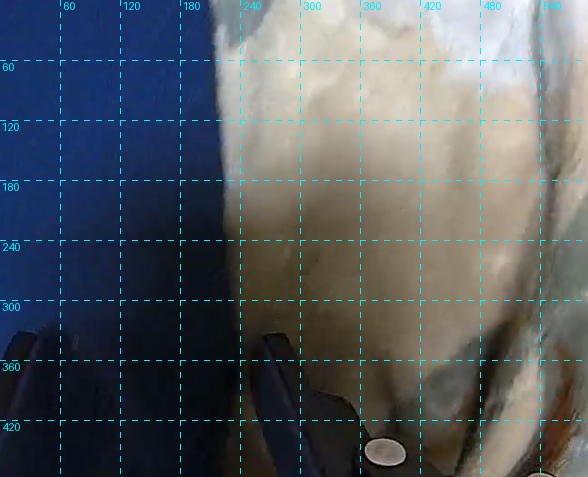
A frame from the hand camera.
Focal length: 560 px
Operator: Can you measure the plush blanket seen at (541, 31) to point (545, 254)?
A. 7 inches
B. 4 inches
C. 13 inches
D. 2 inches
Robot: D. 2 inches
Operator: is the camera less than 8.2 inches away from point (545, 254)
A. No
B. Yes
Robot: B. Yes
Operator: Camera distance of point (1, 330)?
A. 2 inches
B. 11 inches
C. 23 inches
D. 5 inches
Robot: D. 5 inches
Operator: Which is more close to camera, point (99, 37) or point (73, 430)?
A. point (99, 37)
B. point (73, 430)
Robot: B. point (73, 430)
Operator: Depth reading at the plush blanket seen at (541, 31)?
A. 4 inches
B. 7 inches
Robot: A. 4 inches
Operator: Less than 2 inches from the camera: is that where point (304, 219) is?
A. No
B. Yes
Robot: A. No
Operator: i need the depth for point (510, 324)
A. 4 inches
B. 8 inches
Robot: A. 4 inches
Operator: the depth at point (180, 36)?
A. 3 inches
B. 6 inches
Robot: B. 6 inches
